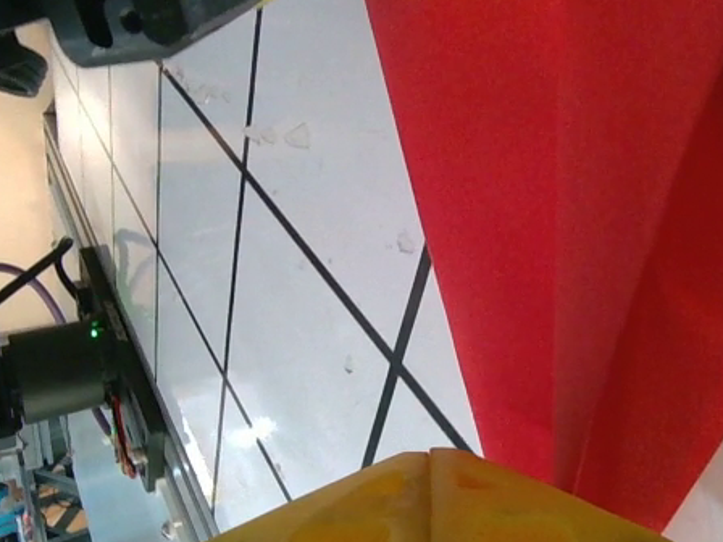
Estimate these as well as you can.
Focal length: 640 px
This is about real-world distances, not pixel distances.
**Question:** How long would a straight line from the point at (567, 10) to the point at (488, 313) be?
**Answer:** 5.6 centimeters

**Question:** Work out how far the point at (596, 376) is from the camera's viewpoint.
**Answer:** 10.1 centimeters

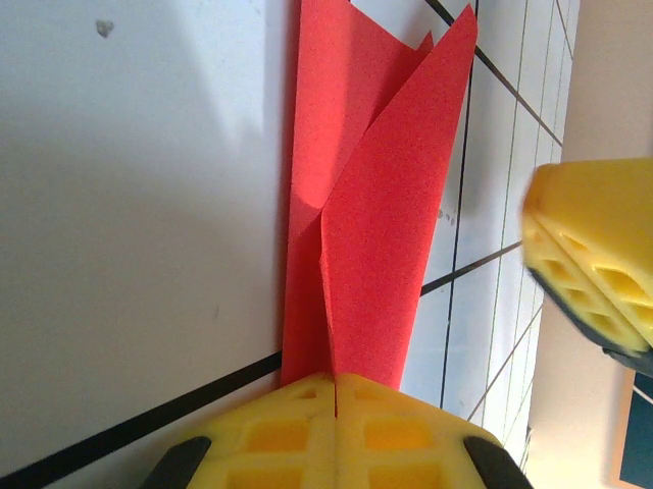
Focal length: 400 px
**Question:** How long would a straight line from the point at (495, 178) to the point at (597, 208) be?
**Answer:** 13.9 centimeters

**Question:** Work out how far the point at (157, 434) is from the camera's viewpoint.
**Answer:** 6.5 centimeters

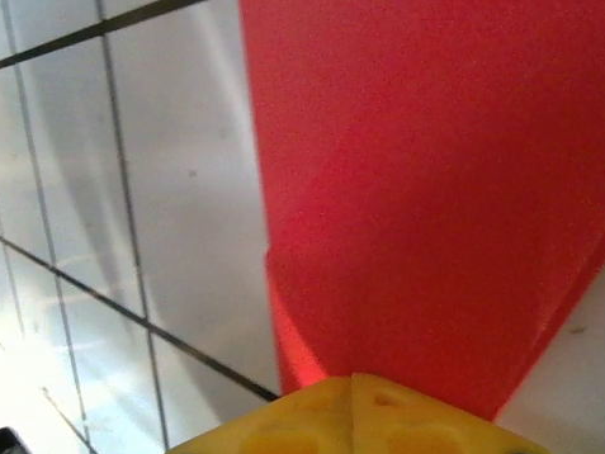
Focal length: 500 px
**Question:** How long would a straight line from the point at (421, 322) to the point at (596, 288) be?
**Answer:** 2.7 centimeters

**Question:** Work out how far the point at (124, 231) is from the camera's viewpoint.
**Answer:** 18.0 centimeters

